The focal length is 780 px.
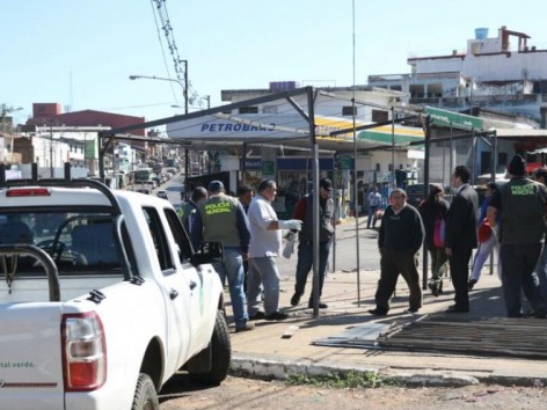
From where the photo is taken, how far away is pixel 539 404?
599 centimetres

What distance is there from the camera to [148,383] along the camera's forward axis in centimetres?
451

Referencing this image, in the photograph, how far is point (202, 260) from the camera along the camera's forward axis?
6606 mm

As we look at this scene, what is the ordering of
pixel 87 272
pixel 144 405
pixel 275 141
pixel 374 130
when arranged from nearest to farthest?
1. pixel 144 405
2. pixel 87 272
3. pixel 275 141
4. pixel 374 130

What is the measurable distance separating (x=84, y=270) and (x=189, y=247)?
5.02 ft

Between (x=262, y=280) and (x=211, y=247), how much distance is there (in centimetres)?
333

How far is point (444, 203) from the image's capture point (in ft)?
38.6

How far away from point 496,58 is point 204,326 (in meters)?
74.6

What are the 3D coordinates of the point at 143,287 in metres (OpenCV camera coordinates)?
(-0.81, 0.51, 4.80)

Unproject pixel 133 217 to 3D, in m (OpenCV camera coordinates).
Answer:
(-0.95, 0.08, 5.27)

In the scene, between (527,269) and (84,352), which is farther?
(527,269)

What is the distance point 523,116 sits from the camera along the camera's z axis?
5870cm

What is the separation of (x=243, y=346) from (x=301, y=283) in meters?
2.76

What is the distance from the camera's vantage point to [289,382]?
23.2 ft

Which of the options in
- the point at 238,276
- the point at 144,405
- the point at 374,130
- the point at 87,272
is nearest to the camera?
the point at 144,405

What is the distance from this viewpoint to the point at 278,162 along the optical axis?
3126 cm

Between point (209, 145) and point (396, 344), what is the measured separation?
10.3m

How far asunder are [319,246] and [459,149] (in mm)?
33758

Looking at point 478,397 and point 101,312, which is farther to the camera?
point 478,397

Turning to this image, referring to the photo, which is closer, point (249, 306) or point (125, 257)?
point (125, 257)

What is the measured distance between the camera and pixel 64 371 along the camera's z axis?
12.2ft

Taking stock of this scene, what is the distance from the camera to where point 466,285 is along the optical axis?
972cm

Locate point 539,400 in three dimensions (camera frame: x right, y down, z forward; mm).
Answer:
(2079, 1528, 6113)
